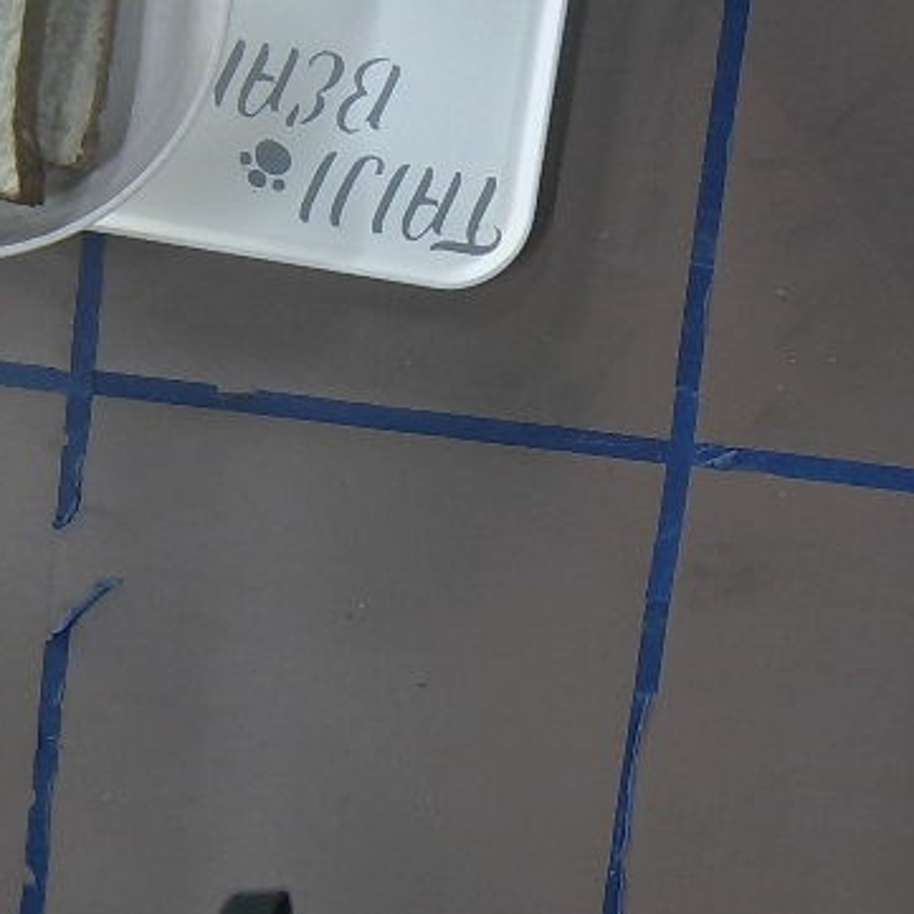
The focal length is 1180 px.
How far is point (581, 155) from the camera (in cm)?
47.0
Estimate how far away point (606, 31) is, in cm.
46.6
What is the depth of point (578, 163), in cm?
47.1
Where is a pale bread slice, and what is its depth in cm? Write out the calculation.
Location: (82, 94)
Edges: (47, 23), (113, 24)
Size in pixels = sqrt((113 - 47)^2 + (24 - 23)^2) = 66 px
Physical size: about 2.3 cm
Distance = focal length * physical size / size in pixels = 1180 * 2.3 / 66 = 41.1 cm
